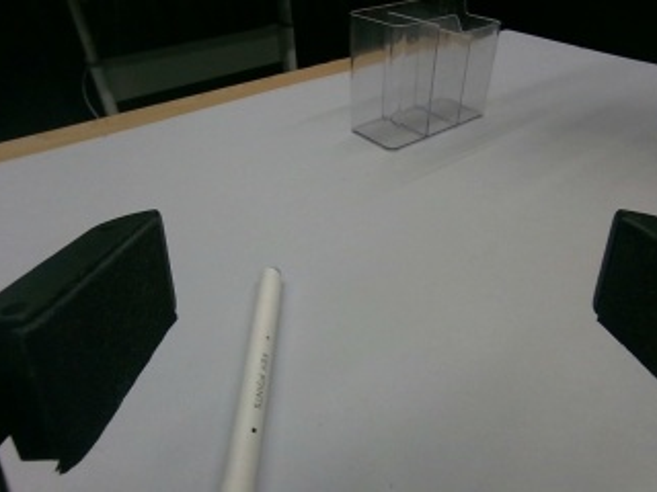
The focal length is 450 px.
**Question:** What's the camera's distance to the pen at (257, 380)?
A: 20.5 centimeters
B: 11.9 centimeters
**Answer:** A: 20.5 centimeters

**Question:** Nearer to camera: the spot at (204, 58), or the organizer at (421, 70)?
A: the organizer at (421, 70)
B: the spot at (204, 58)
**Answer:** A: the organizer at (421, 70)

**Question:** Determine whether the spot at (81, 158) is positioned farther from the camera than the spot at (641, 265).
A: Yes
B: No
**Answer:** A: Yes

**Question:** In this photo, does the spot at (144, 113) lie less than 80 centimeters from the point the shot was taken from?
A: Yes
B: No
**Answer:** A: Yes

